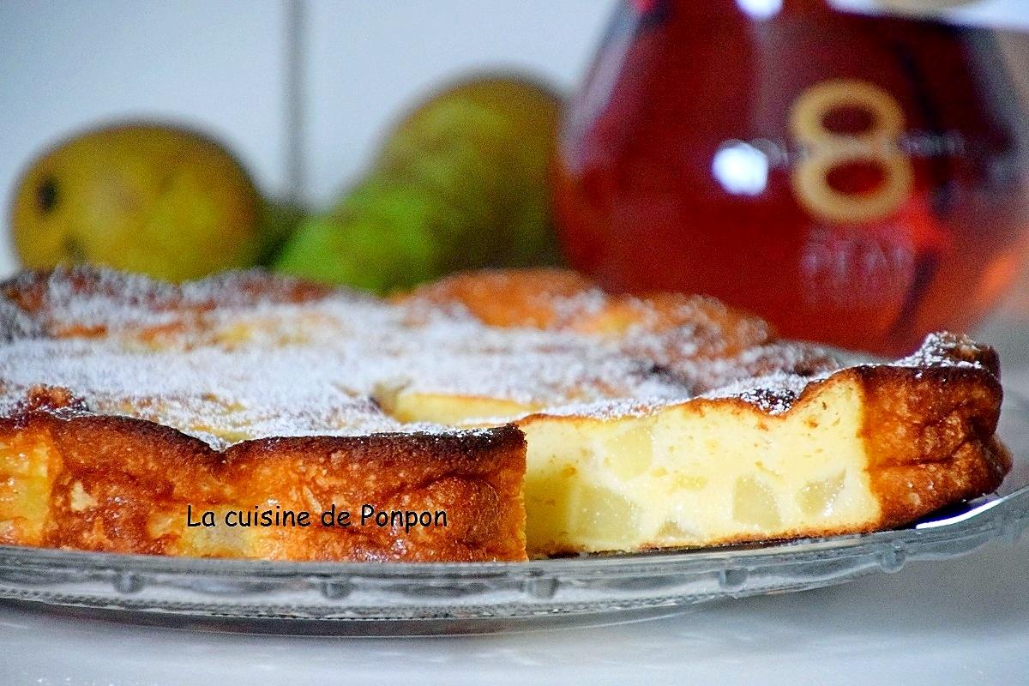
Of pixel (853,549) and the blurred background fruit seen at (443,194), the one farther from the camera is the blurred background fruit seen at (443,194).
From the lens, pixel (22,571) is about 32.1 centimeters away.
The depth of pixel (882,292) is 48.4 centimeters.
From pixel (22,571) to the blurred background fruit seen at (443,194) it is 30.0 centimeters.
